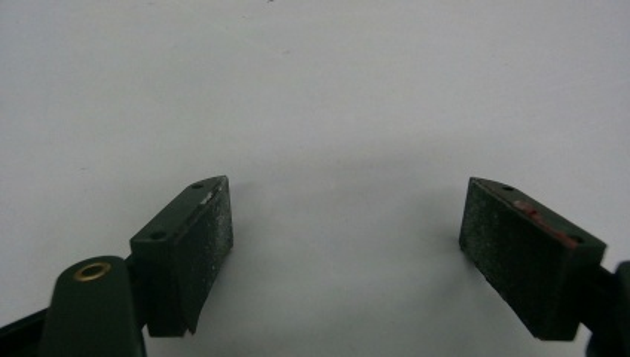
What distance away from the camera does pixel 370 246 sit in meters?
0.130

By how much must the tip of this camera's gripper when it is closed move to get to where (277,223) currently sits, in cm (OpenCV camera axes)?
(-2.5, 1.1, 2.0)

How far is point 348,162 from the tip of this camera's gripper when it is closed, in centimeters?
3.7

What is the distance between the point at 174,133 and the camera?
150 mm

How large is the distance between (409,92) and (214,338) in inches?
5.60

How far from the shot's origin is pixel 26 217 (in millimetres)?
132

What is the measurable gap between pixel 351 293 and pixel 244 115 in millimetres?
95

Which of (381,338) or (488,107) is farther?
(488,107)

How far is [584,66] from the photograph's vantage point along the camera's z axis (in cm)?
17.5

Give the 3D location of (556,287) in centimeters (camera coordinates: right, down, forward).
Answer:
(5.2, 2.4, 7.0)

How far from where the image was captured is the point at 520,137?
0.154 metres

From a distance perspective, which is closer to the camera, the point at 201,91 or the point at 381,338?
the point at 381,338

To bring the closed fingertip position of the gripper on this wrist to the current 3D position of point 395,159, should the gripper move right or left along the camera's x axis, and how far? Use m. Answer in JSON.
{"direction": "right", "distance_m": 0.027}

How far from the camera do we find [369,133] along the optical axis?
0.155 meters

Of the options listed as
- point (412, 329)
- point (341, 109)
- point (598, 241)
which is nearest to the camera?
point (598, 241)

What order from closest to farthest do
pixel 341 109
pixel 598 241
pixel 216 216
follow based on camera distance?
pixel 598 241 < pixel 216 216 < pixel 341 109

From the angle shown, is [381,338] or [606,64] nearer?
[381,338]

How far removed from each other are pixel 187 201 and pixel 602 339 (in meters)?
0.096

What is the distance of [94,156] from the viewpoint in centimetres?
14.2

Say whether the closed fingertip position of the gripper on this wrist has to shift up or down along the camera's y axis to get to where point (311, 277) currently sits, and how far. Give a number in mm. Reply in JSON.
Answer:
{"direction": "down", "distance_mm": 31}

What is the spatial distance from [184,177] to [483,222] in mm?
118

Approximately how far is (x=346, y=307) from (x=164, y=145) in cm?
10.6

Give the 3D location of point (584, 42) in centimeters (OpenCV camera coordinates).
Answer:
(15.6, -7.9, 18.5)

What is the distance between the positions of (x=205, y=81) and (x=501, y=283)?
6.09 inches

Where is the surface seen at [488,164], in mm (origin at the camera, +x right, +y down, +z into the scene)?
(79, -7, 147)

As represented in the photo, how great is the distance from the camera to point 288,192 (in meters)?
0.140

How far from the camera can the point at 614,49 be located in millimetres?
182
